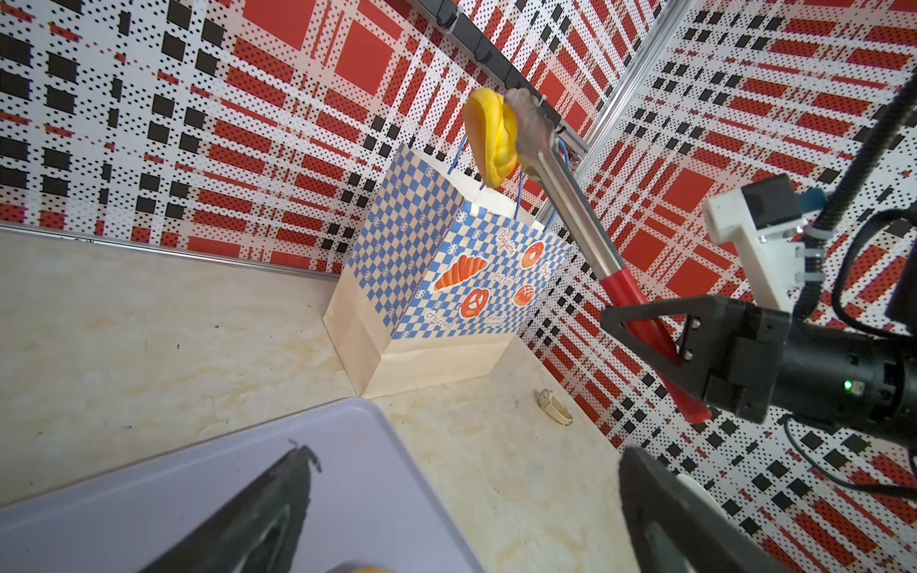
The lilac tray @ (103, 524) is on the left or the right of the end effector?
left

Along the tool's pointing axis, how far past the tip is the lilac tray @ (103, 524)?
2.7 inches

